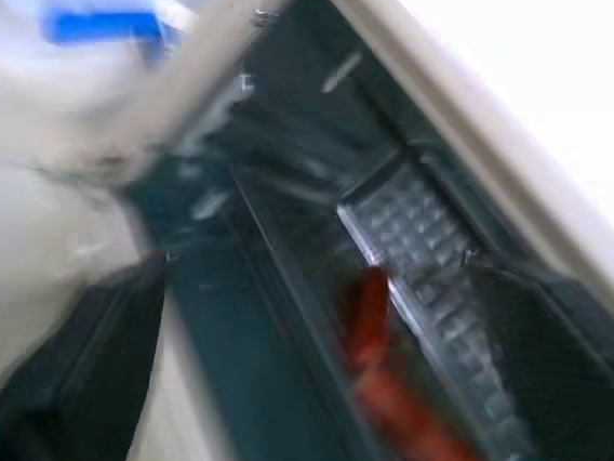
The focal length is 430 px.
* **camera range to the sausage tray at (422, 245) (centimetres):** 34.4
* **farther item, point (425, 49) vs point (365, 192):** point (365, 192)
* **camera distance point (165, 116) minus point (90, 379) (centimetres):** 14.8
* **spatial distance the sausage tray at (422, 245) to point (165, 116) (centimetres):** 22.2
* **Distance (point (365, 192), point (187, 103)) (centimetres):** 19.3
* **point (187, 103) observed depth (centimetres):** 20.7
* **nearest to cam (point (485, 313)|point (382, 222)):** point (485, 313)
